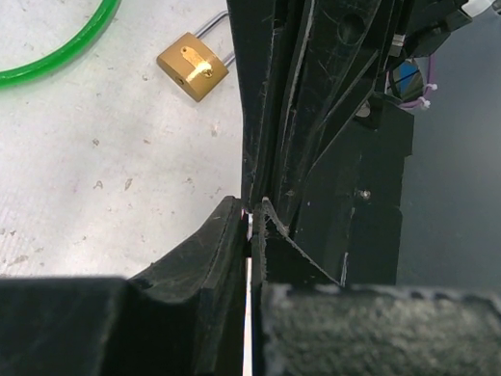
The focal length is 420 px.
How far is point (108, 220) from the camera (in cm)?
34.3
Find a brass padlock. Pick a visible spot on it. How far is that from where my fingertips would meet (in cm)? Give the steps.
Where the fingertips would meet: pixel (249, 206), depth ≈ 14.9 cm
Brass padlock: pixel (193, 67), depth ≈ 39.7 cm
Ahead = object depth - fingertip depth = 39.7 - 14.9 = 24.8 cm
Right of the fingertips ≈ -6.2 cm
Down from the fingertips ≈ -10.5 cm
Total distance = √(ahead² + right² + down²) = √(24.8² + (-6.2)² + (-10.5)²) = 27.6 cm
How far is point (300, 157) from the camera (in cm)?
15.0
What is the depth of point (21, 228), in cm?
31.3
